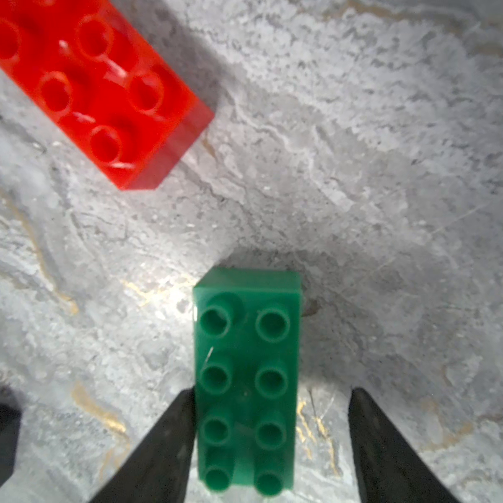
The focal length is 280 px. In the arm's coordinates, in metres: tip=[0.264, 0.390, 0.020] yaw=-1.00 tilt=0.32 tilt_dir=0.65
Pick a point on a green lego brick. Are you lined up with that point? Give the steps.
Green lego brick: at (246, 379)
Going straight down, the gripper lands at: (276, 406)
Error right in the picture ≈ -0.009 m
Error up in the picture ≈ 0.016 m
Picture right, in the arm's axes = (cos(yaw), sin(yaw)) = (cos(-1.00), sin(-1.00)) = (0.540, -0.841)
Picture up, in the arm's axes = (-sin(yaw), cos(yaw)) = (0.841, 0.540)
Move = error right · picture right + error up · picture up = -0.009 · (0.540, -0.841) + 0.016 · (0.841, 0.540) = (0.009, 0.016) m
Target = tip + move = (0.264, 0.390) + (0.009, 0.016) = (0.273, 0.406) m
Length of the move = √(0.009² + 0.016²) = 0.018 m
Lined up (within 0.02 m)? 0.018 < 0.02, so yes
